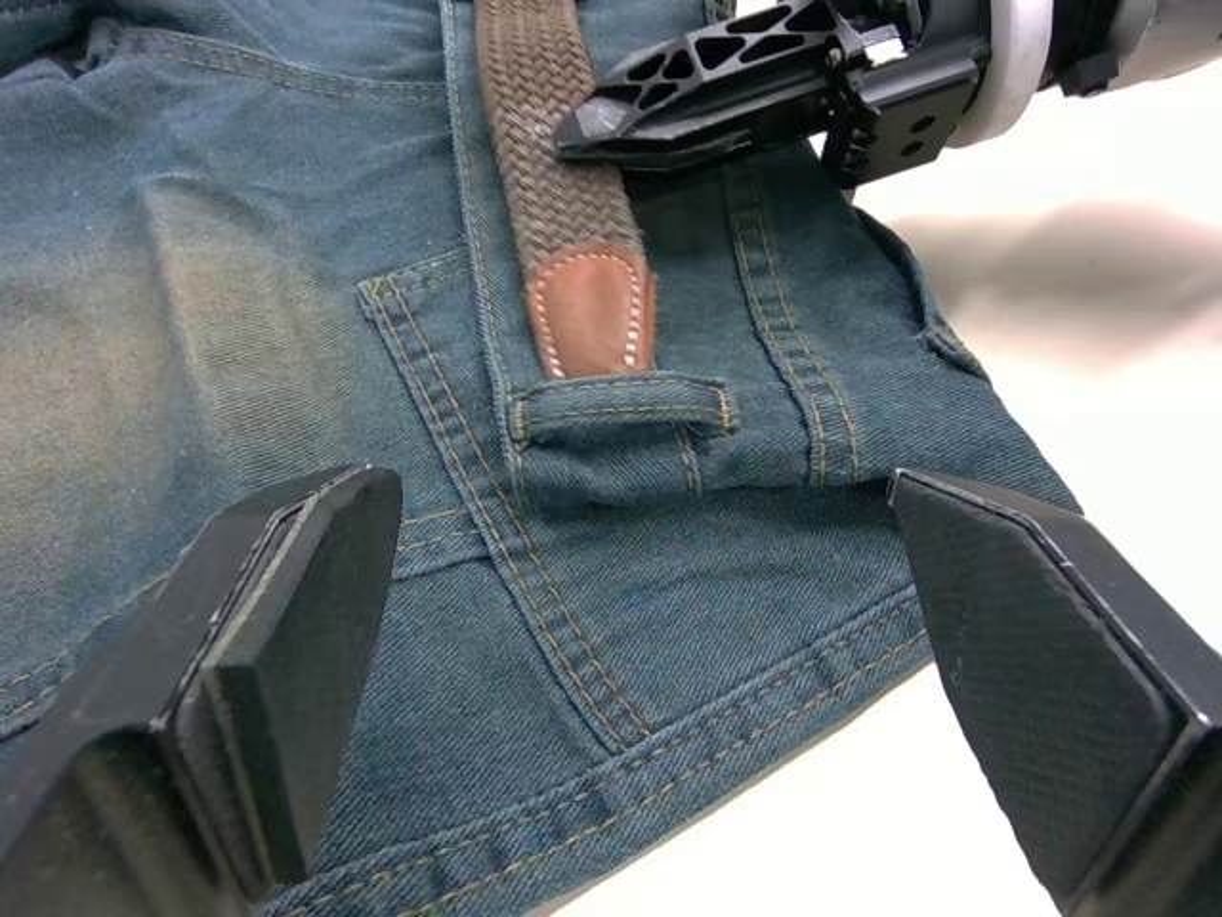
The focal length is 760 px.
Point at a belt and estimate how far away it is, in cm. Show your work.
Pixel: (558, 184)
Opposite edges: (507, 196), (617, 173)
Apparent size = √((617 - 507)² + (196 - 173)²) = 112 px
True size ≈ 3.1 cm
Depth = focal length · true size / apparent size = 760 · 3.1 / 112 = 21.0 cm
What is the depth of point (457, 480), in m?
0.18
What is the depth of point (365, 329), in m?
0.21
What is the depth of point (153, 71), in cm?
26.2
